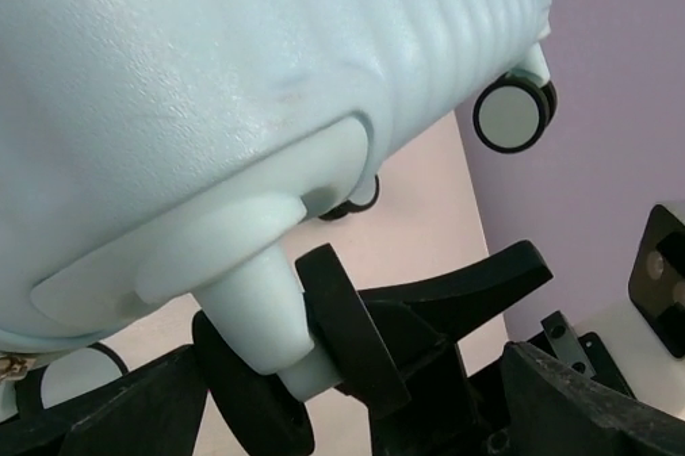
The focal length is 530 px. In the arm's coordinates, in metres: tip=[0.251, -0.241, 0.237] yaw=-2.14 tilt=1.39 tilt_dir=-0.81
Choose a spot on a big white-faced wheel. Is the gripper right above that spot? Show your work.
Big white-faced wheel: pixel (513, 112)
Spot straight below the gripper: (356, 354)
Error right in the image ~ 0.196 m
Error up in the image ~ 0.229 m
Image right, in the arm's axes = (cos(yaw), sin(yaw)) = (cos(-2.14), sin(-2.14)) = (-0.539, -0.842)
Image up, in the arm's axes = (-sin(yaw), cos(yaw)) = (0.842, -0.539)
Move = error right * image right + error up * image up = 0.196 * (-0.539, -0.842) + 0.229 * (0.842, -0.539) = (0.087, -0.288) m
Goal = tip + move = (0.251, -0.241) + (0.087, -0.288) = (0.338, -0.529) m
Length of the move = sqrt(0.087**2 + (-0.288)**2) = 0.301 m
Lined up (within 0.02 m)? 0.301 >= 0.02, so no
